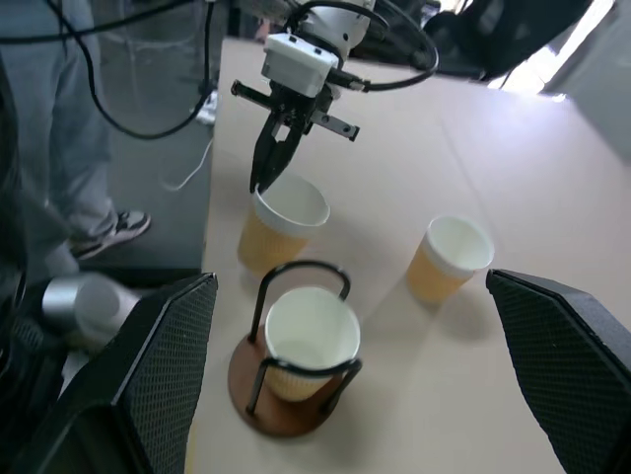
(1) Ranking the point at x=235, y=354 and the point at x=143, y=400 by distance from the camera, which comes out farther? Tell me briefly.
Solution: The point at x=235, y=354 is farther.
(2) Ranking the point at x=391, y=297 and the point at x=339, y=361 by distance from the camera, which comes out farther? Tell me briefly.
Solution: The point at x=391, y=297 is farther.
(3) Ranking the point at x=521, y=383 and the point at x=489, y=18 by distance from the camera, which comes out farther? Tell me briefly.
Solution: The point at x=489, y=18 is farther.
(4) depth from camera for the point at x=326, y=375
Tell me briefly.
Solution: Somewhere near 9.9 inches.
